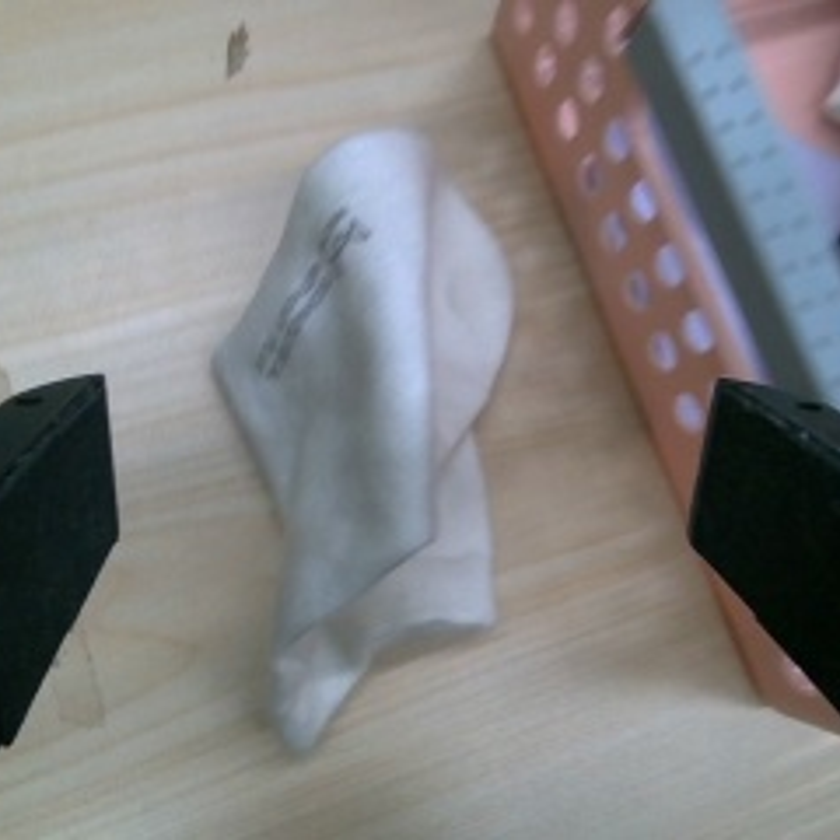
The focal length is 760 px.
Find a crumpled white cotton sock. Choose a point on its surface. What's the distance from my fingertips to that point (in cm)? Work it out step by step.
Where the fingertips would meet: at (421, 433), depth ≈ 11.2 cm
Crumpled white cotton sock: at (383, 435), depth ≈ 13.3 cm
Forward = object depth − fingertip depth = 13.3 − 11.2 = 2.1 cm
Right of the fingertips ≈ -0.5 cm
Down from the fingertips ≈ 0.1 cm
Distance = √(forward² + right² + down²) = √(2.1² + (-0.5)² + 0.1²) = 2.2 cm
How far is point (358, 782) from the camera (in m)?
0.17
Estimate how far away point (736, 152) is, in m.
0.11
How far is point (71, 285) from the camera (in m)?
0.19
